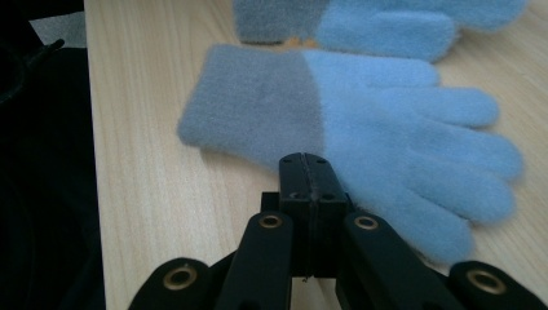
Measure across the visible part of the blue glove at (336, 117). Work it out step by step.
Real size: about 13.5 cm
Opposite edges: (208, 56), (514, 202)
Apparent size = sqrt((514 - 208)^2 + (202 - 56)^2) = 339 px
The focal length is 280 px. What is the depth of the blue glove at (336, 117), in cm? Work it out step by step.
Depth = focal length * real size / apparent size = 280 * 13.5 / 339 = 11.2 cm
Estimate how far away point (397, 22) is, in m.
0.13
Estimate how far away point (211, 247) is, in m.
0.11
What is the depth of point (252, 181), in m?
0.11
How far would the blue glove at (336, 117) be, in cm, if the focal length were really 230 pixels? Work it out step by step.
Depth = focal length * real size / apparent size = 230 * 13.5 / 339 = 9.2 cm
